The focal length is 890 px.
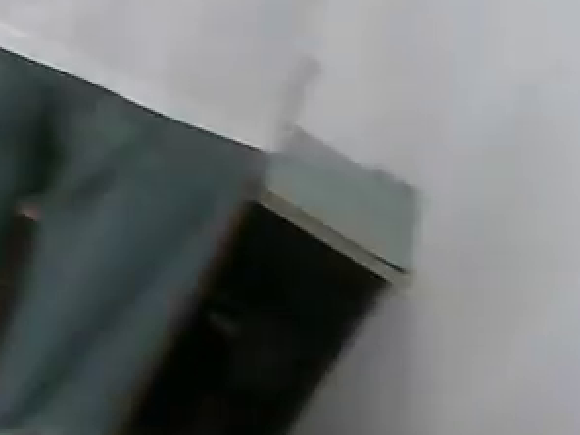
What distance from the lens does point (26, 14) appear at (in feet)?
2.680

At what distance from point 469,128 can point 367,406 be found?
0.566 metres

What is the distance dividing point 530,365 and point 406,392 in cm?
32.2

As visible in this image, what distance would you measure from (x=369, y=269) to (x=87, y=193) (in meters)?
0.628

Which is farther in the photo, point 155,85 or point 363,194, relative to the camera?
point 363,194

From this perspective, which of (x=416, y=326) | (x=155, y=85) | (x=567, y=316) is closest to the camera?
(x=155, y=85)

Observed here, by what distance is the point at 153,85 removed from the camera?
0.846m

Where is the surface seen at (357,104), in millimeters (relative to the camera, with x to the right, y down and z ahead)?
(128, -216, 1787)

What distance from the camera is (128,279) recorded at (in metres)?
0.932

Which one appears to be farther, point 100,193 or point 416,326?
point 416,326

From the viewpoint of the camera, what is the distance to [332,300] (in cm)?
157.4

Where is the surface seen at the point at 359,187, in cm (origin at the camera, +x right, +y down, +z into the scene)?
(12.4, -5.3, 164.1)

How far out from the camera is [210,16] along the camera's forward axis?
83.5 cm

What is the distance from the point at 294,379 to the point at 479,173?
500mm

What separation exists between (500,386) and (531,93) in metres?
0.514

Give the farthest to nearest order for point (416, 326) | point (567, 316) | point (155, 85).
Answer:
point (416, 326), point (567, 316), point (155, 85)

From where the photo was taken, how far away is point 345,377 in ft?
5.918

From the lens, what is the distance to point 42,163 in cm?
91.0

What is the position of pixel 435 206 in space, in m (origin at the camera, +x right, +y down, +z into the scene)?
(0.272, -0.018, 1.733)

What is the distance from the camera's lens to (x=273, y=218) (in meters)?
1.500

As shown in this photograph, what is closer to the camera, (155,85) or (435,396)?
(155,85)

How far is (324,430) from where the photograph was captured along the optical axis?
1837 millimetres

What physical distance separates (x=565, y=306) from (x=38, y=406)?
2.775ft
